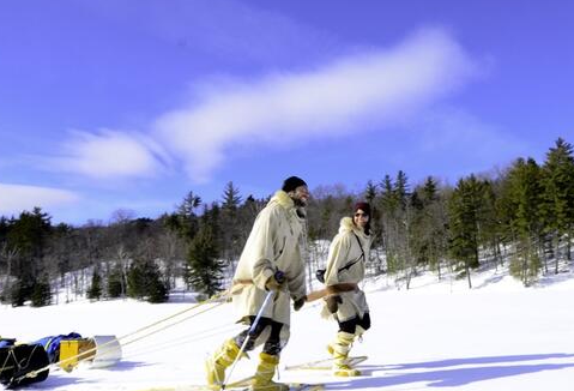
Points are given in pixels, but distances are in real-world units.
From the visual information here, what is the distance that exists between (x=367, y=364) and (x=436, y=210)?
173ft

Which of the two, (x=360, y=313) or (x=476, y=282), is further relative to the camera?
(x=476, y=282)

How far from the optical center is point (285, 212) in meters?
5.36

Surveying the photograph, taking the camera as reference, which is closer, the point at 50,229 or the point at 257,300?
the point at 257,300

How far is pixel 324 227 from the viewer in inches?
2447

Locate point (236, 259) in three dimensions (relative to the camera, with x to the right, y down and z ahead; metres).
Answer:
(-6.78, 8.55, 65.44)

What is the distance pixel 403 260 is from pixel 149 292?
26.5 m

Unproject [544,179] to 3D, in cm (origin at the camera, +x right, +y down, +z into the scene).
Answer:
(2314, -152, 4713)

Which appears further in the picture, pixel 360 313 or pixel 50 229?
pixel 50 229

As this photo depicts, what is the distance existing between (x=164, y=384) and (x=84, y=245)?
75.3 metres

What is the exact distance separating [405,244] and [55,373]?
48.8m

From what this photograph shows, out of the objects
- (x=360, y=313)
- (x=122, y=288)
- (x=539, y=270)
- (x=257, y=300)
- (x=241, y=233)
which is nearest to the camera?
(x=257, y=300)

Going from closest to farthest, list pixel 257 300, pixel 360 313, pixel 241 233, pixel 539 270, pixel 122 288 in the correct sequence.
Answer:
pixel 257 300 → pixel 360 313 → pixel 539 270 → pixel 122 288 → pixel 241 233

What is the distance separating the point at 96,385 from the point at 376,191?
2891 inches

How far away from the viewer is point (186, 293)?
190ft

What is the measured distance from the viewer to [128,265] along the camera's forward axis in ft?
199

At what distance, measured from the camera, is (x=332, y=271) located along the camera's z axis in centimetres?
661

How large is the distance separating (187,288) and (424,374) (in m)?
53.4

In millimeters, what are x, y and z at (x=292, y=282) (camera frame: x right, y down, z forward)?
(57, 962, 5520)

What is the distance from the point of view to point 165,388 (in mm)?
5219

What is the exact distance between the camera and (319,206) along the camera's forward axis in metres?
68.9

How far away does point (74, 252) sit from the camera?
70.3m

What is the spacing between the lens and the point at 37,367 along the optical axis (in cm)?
618
